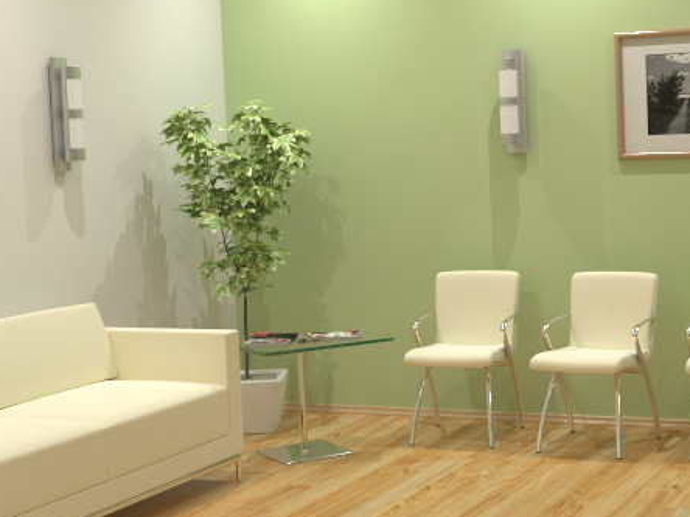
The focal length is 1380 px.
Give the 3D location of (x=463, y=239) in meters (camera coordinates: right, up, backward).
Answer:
(0.69, 0.11, -7.94)

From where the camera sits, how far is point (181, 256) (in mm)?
8218

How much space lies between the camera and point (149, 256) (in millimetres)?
7948

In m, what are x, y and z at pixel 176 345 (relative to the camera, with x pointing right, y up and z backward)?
(-0.81, -0.42, -6.85)

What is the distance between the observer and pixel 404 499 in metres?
6.31

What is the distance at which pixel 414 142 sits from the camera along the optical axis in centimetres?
803

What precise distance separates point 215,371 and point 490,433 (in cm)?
151

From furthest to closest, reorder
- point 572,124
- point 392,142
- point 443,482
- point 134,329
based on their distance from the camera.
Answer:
1. point 392,142
2. point 572,124
3. point 134,329
4. point 443,482

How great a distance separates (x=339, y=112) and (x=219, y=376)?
2.15m

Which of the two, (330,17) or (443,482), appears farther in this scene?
(330,17)

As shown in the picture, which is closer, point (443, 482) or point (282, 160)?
point (443, 482)

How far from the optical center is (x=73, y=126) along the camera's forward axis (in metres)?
7.17

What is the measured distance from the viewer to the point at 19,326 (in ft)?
21.4

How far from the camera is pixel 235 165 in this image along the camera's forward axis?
26.5ft

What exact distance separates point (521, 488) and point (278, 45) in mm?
3338

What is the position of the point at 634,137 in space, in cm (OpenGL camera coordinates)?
(158, 66, -740)

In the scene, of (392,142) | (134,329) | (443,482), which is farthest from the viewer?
(392,142)

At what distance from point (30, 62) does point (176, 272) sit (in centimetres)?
164

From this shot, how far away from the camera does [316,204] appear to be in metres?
8.38

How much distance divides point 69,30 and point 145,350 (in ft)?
5.73

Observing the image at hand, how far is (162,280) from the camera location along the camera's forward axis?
26.4 ft

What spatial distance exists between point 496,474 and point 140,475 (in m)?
1.70
